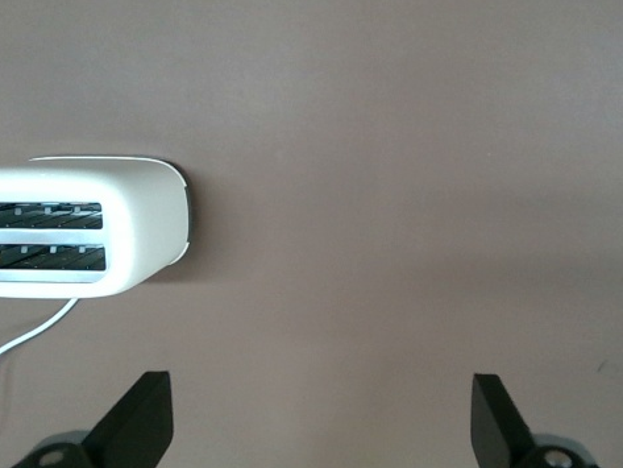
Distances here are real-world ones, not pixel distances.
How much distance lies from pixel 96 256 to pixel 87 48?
10.17 inches

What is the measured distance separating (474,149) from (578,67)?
155 mm

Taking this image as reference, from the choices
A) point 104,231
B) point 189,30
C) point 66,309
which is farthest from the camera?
point 66,309

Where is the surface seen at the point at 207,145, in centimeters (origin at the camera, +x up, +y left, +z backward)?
(11.0, 12.8, -64.0)

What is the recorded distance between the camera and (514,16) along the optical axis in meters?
0.570

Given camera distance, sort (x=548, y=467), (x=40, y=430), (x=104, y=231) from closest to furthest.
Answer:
(x=548, y=467), (x=104, y=231), (x=40, y=430)

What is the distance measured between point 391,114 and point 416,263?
18.9 centimetres

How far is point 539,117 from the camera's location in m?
0.591

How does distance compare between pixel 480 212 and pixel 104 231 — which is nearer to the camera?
pixel 104 231

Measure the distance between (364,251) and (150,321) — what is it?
0.297m

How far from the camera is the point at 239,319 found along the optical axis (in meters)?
0.683

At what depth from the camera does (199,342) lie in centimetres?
69.6

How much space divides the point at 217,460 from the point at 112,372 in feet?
0.618

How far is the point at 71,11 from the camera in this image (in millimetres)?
623

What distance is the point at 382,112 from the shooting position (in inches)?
23.98

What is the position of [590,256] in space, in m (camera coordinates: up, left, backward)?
(-0.029, -0.353, -0.618)

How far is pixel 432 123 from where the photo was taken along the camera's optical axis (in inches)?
23.83

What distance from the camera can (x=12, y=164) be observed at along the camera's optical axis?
0.671 meters

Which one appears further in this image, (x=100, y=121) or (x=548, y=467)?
(x=100, y=121)

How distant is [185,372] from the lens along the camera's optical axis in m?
0.707

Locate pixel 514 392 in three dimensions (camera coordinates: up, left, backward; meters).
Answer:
(-0.210, -0.269, -0.665)

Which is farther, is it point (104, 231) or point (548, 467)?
point (104, 231)

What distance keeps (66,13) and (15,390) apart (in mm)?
505
